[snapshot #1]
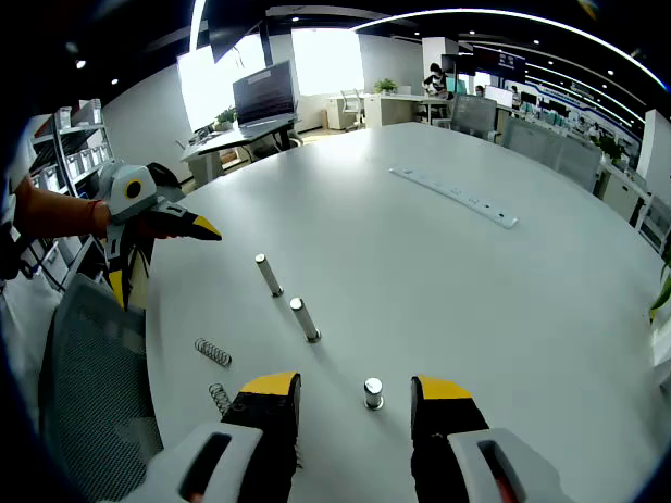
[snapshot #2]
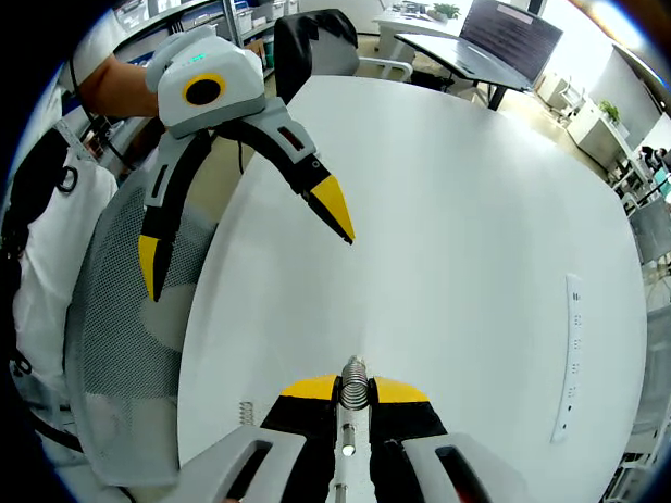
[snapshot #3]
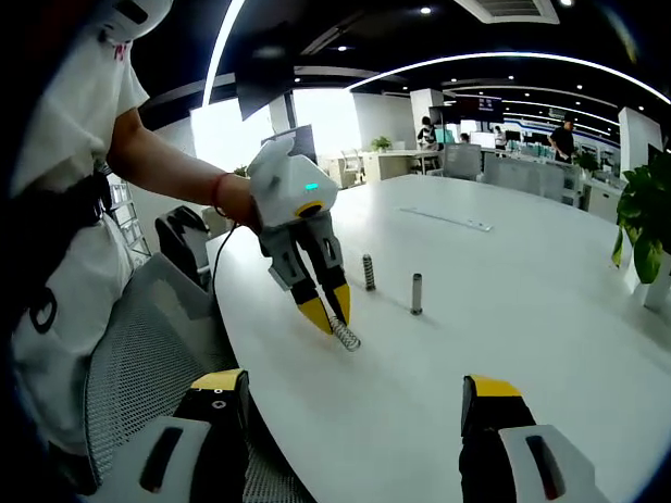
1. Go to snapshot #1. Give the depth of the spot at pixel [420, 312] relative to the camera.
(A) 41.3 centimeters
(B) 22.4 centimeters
B
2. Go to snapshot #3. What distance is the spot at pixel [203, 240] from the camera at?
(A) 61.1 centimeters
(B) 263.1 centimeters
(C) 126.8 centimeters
C
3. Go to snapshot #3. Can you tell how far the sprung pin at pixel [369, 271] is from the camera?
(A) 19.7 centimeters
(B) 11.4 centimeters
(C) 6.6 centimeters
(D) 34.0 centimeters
D
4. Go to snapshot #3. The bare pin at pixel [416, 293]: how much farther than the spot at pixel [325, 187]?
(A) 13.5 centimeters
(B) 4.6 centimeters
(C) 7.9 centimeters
C
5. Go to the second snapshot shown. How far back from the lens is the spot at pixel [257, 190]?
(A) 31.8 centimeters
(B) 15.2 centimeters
A
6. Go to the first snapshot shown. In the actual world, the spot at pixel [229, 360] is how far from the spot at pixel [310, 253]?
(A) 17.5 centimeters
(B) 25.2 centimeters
A
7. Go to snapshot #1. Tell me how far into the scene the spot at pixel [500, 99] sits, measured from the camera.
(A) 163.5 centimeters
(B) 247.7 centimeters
A
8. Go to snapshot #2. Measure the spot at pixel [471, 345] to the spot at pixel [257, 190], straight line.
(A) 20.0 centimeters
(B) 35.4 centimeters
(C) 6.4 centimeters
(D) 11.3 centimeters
B
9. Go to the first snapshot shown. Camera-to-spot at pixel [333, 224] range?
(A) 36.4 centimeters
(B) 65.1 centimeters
A
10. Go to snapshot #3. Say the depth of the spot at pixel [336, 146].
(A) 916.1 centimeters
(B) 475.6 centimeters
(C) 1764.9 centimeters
B
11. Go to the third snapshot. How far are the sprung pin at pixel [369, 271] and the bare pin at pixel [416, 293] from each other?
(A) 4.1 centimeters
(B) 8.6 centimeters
B
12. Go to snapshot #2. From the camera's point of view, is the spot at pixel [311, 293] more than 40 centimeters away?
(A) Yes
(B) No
B
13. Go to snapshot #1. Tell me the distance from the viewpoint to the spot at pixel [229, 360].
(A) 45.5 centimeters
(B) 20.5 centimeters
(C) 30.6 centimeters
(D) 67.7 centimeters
B
